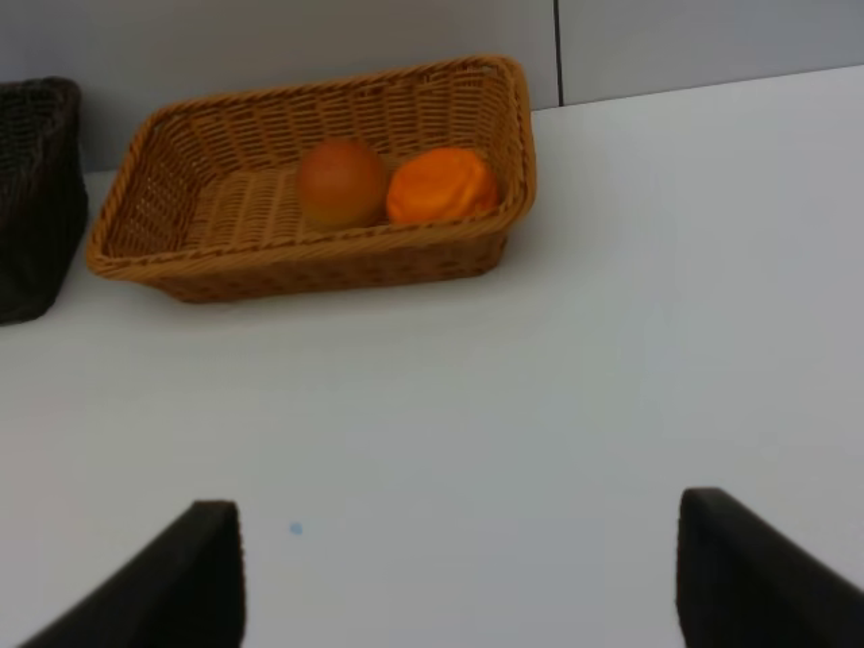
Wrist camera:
Could you tell me how far to the left or right the tan basket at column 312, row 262 is from the fingers?
=> Should be 7.8 centimetres to the left.
Suppose you drive the end effector forward by 50 centimetres. Would you still come up short of the tan basket?
=> no
